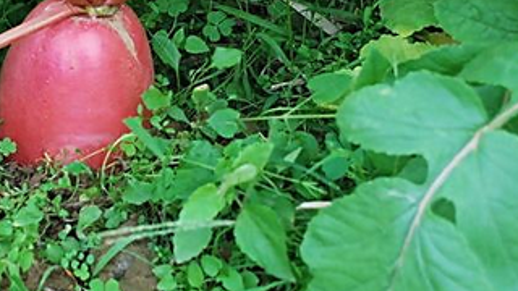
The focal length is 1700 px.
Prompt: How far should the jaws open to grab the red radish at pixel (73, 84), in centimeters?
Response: Something like 9.3 cm.

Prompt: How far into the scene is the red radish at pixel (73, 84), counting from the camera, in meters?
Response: That's 1.103 m.

